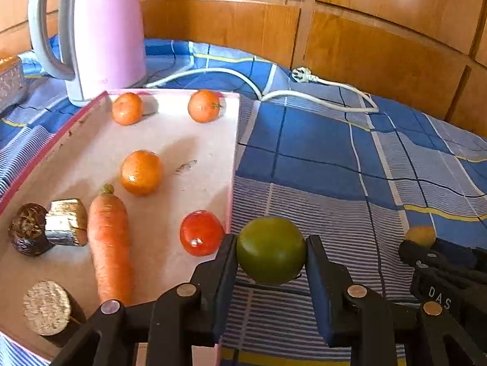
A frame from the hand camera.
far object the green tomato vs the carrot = The carrot
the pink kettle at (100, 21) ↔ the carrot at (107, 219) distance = 0.282 m
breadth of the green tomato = 0.031 m
